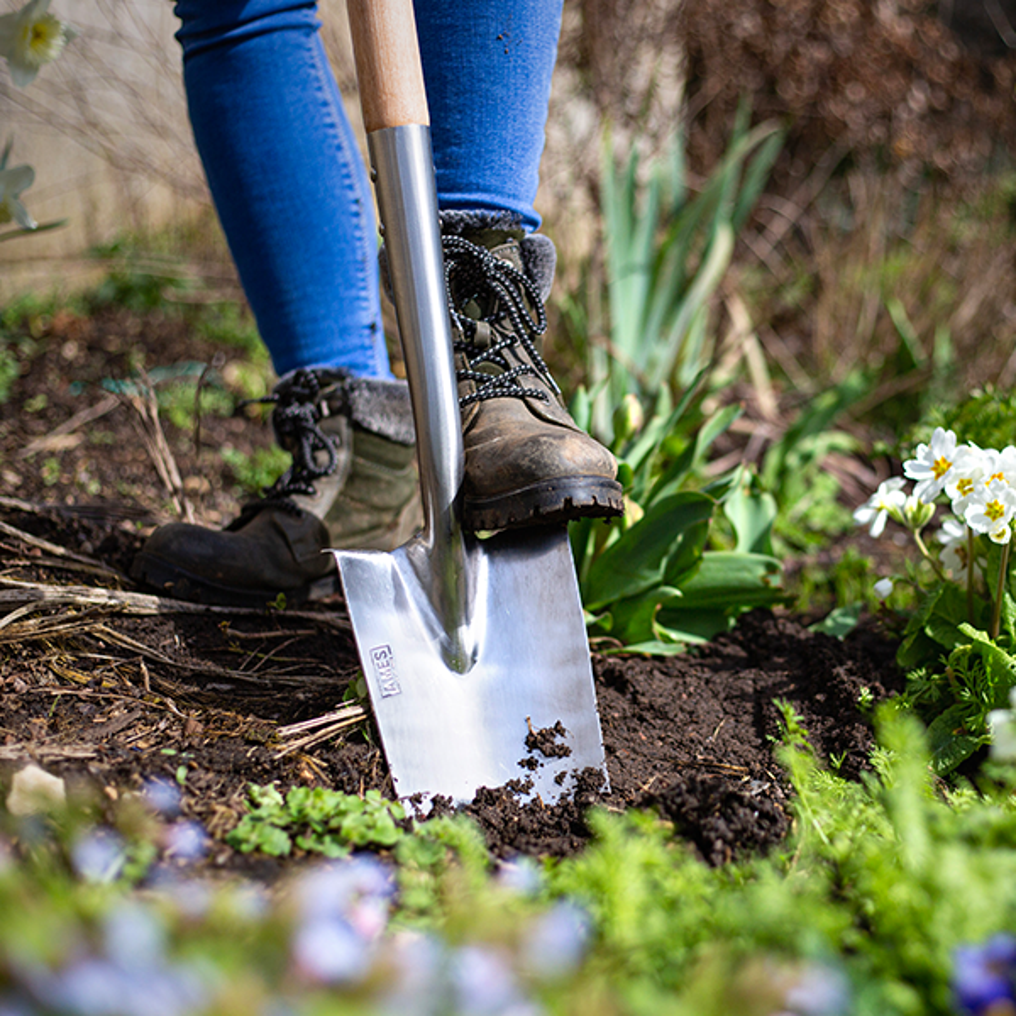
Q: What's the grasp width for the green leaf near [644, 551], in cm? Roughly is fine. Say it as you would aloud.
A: five centimetres
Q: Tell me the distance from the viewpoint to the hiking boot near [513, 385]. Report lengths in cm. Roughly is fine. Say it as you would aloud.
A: ninety-one centimetres
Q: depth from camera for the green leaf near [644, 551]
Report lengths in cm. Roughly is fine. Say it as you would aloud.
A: ninety-seven centimetres
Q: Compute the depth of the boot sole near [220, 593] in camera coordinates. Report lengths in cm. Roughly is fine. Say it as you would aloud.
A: ninety-seven centimetres
